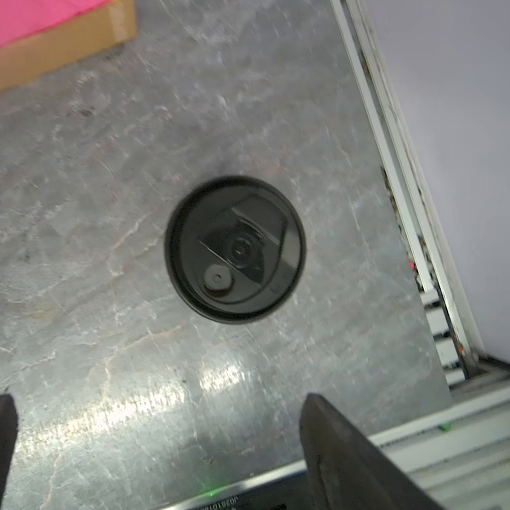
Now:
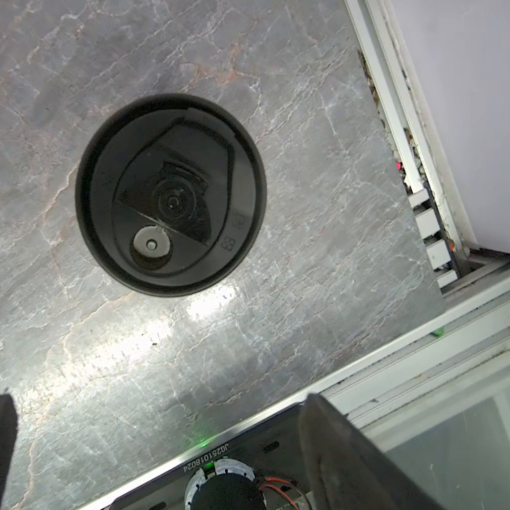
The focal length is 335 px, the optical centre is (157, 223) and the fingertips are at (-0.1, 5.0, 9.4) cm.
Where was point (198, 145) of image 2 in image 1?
[263, 214]
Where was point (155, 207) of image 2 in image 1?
[226, 251]
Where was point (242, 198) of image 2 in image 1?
[289, 257]
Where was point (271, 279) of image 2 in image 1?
[293, 342]
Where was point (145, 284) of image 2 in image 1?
[206, 308]
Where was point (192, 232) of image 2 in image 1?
[250, 274]
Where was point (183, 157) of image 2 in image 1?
[251, 219]
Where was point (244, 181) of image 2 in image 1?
[292, 246]
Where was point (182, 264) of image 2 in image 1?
[239, 297]
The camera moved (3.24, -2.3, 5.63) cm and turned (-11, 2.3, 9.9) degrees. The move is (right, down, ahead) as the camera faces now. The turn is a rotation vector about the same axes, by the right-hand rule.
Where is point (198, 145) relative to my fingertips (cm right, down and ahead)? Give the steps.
Match in image 1: (263, 214)
Lens distortion: small
Corrected for the turn = (263, 214) rotated by (11, -2.3, -9.9) degrees = (242, 132)
Disparity in x = 242 - 198 = 44 px
Pixels from centre = 242 - 157 = 85 px
Depth = (focal length * move right - pixels from centre * move ahead) / disparity = (335 * 3.24 - 85 * 5.63) / 44 = (1085.4 - 478.55) / 44 = 606.85 / 44 = 13.8 cm
Right of the camera ~ 1.7 cm
Down from the camera ~ -3.0 cm
Offset = (right, down, depth) - fingertips = (1.7, -3.0, 13.8) - (-0.1, 5.0, 9.4) = (1.8, -8.0, 4.4) cm
Is that point where the fingertips would close? no
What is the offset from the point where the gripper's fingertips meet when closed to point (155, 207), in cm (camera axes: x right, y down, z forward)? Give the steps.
Match in image 1: (226, 251)
Lens distortion: small
Corrected for the turn = (226, 251) rotated by (11, -2.3, -9.9) degrees = (211, 176)
Disparity in x = 211 - 155 = 56 px
Pixels from centre = 211 - 157 = 54 px
Depth = (focal length * move right - pixels from centre * move ahead) / disparity = (335 * 3.24 - 54 * 5.63) / 56 = (1085.4 - 304.02) / 56 = 781.38 / 56 = 14.0 cm
Right of the camera = (x - centre x) * depth / focal length = (155 - 157) * 14.0 / 335 = -0.1 cm
Down from the camera = (y - centre y) * depth / focal length = (207 - 223) * 14.0 / 335 = -0.7 cm
Offset = (right, down, depth) - fingertips = (-0.1, -0.7, 14.0) - (-0.1, 5.0, 9.4) = (0.0, -5.7, 4.6) cm
Is that point where the fingertips would close? no
